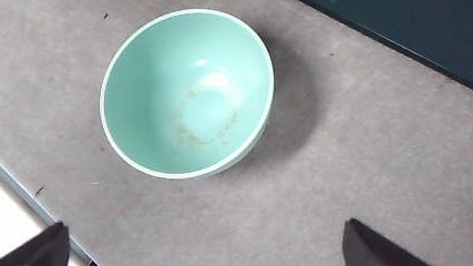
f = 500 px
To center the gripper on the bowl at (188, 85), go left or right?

Hmm, left.

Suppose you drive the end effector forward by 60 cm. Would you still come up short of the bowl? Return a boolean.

false

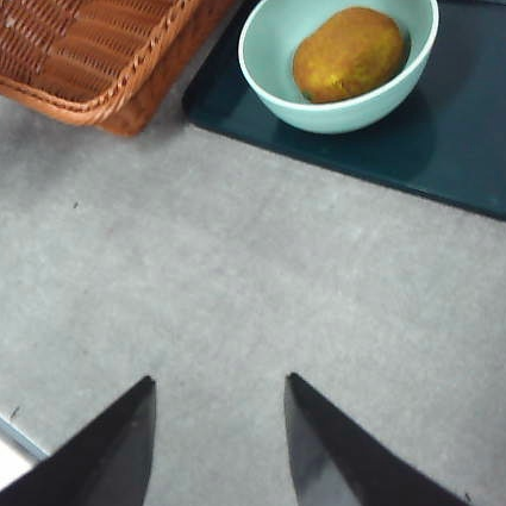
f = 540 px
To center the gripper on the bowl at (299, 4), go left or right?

Hmm, right.

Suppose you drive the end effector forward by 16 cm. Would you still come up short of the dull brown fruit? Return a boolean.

true

